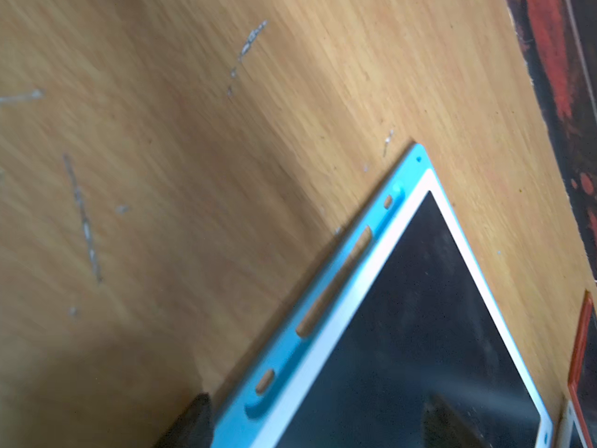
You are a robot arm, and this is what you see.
**For the tool to point directly at the tablet at <318, 432>, does it move up or down in the camera picture?**
down

**In the approach direction, what's the distance between the fingertips and the tablet at <318, 432>? Measure in centimeters. Round it. Say it as you would aloud.**
two centimetres

